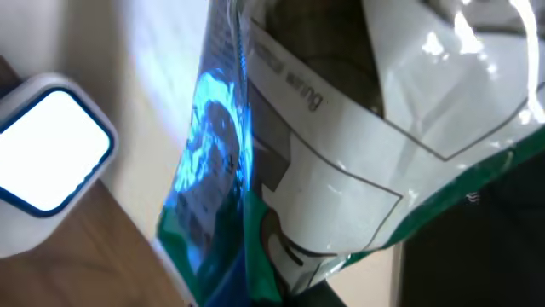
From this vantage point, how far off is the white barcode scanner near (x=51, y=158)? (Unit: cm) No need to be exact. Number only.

21

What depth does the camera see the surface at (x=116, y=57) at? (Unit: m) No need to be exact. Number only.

0.26

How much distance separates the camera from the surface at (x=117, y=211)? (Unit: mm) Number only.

364

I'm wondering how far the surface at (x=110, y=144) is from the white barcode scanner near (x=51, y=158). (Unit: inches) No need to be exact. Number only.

2

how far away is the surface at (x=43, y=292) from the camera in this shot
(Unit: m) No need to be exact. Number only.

0.26

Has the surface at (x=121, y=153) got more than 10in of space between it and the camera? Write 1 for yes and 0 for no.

1

